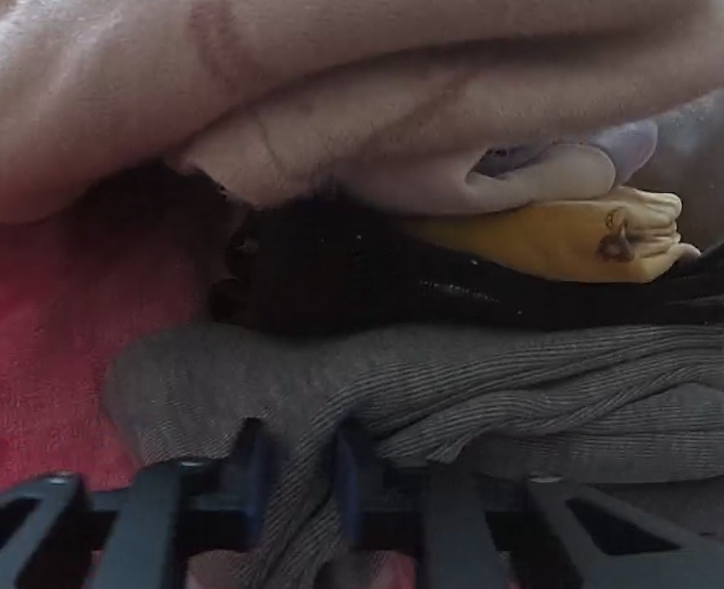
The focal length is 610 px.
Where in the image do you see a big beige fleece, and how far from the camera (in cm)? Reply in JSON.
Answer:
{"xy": [254, 8], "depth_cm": 13.7}

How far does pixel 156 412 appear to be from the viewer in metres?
0.18

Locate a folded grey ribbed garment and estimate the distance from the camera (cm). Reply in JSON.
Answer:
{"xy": [500, 404], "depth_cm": 16.3}

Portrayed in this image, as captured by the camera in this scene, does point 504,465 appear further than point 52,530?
Yes

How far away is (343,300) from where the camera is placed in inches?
7.15

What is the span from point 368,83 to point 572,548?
0.12 meters

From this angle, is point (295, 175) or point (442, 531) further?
point (295, 175)

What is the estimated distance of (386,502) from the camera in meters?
0.10

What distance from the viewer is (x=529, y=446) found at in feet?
0.62

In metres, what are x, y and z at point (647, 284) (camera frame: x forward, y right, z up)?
(0.193, 0.098, 0.003)

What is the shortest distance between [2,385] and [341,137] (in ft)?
0.47

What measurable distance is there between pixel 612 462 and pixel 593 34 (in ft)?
0.45

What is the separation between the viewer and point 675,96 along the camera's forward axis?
0.502 ft

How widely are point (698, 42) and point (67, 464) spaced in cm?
23.3

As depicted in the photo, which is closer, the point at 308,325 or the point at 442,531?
the point at 442,531

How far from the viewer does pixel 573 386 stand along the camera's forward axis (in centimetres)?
17.9

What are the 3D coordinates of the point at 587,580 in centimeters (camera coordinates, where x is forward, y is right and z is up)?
(6.6, 2.9, -3.5)

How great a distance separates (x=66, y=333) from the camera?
0.21m

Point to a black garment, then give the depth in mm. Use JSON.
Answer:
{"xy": [377, 280], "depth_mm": 180}

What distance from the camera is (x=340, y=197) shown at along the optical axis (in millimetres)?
179
